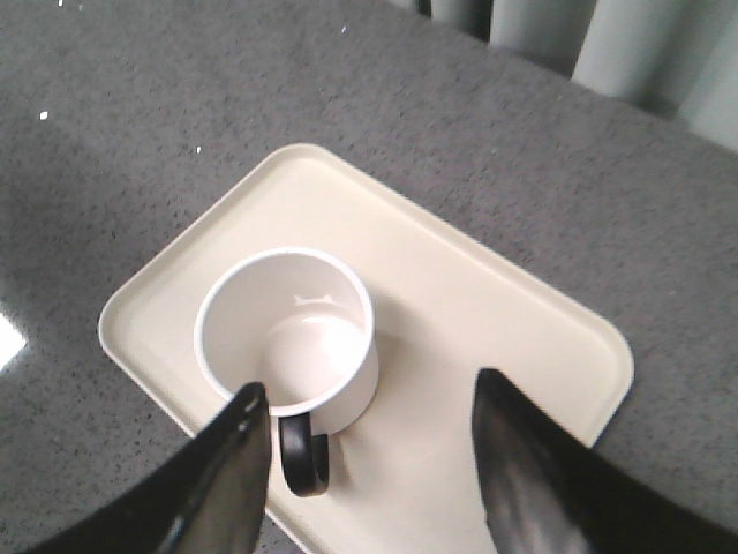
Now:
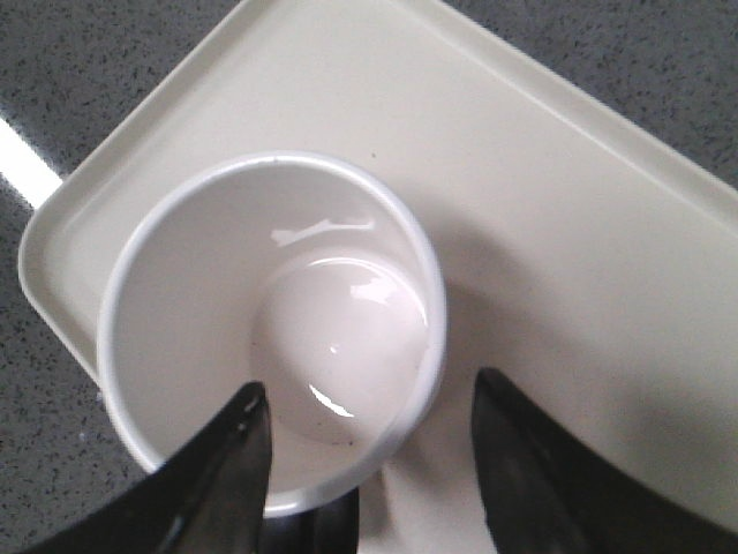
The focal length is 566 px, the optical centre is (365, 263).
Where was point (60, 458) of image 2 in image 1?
[121, 458]
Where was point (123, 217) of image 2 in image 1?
[168, 301]
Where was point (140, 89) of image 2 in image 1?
[178, 223]
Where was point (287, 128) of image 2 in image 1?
[277, 245]
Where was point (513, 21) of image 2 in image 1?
[410, 187]
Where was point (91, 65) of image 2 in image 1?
[145, 209]
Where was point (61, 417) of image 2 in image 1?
[122, 430]
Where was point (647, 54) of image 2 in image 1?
[484, 205]
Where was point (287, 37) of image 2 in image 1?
[276, 193]
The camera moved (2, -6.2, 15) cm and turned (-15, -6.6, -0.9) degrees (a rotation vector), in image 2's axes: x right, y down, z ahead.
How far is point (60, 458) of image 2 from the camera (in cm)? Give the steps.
In image 1: (121, 458)
Lens distortion: small
Without the rotation = (121, 458) rotated by (15, 6.6, 0.9) degrees = (204, 295)
Parallax in y = 295 − 458 = -163 px
Pixels from centre = 295 − 263 = 32 px
Depth = (focal length × move down − pixels from centre × move ahead) / parallax = (566 × (-6.2) − 32 × 15) / (-163) = (-3509.2 − 480) / (-163) = -3989.2 / (-163) = 24.5 cm
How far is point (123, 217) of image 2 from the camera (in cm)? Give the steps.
In image 1: (168, 301)
Lens distortion: small
Without the rotation = (168, 301) rotated by (15, 6.6, 0.9) degrees = (237, 150)
Parallax in x = 237 − 123 = 114 px
Pixels from centre = 237 − 365 = -128 px
Depth = (focal length × move right − pixels from centre × move ahead) / parallax = (566 × 2 − (-128) × 15) / 114 = (1132 − (-1920)) / 114 = 3052 / 114 = 26.8 cm
